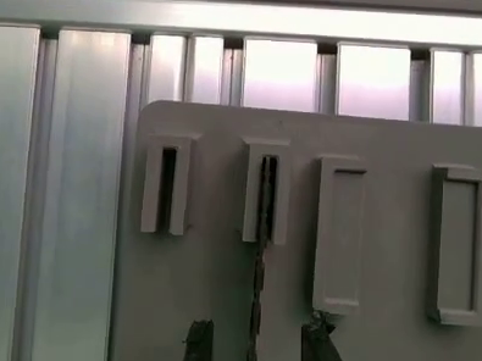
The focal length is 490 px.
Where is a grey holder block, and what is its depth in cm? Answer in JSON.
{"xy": [460, 239], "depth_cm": 18.2}
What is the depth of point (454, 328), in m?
0.189
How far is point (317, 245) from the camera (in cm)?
18.1
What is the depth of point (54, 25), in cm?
20.3
